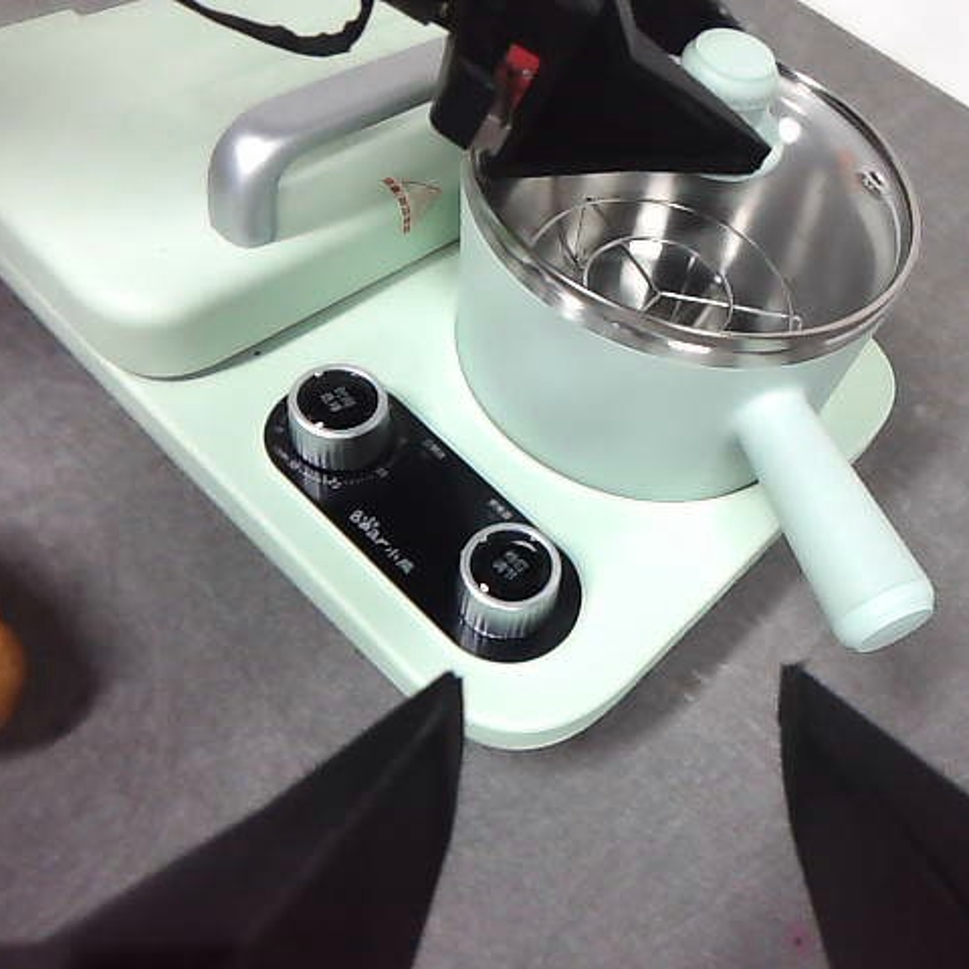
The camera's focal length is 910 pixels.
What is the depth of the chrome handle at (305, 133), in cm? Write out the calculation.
Physical size ≈ 8.8 cm
Edges: (210, 219), (393, 54)
Size in pixels = sqrt((393 - 210)^2 + (219 - 54)^2) = 246 px
Distance = focal length * physical size / size in pixels = 910 * 8.8 / 246 = 32.6 cm
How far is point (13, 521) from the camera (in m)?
0.35
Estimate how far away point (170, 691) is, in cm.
32.4
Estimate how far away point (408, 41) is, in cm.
40.8
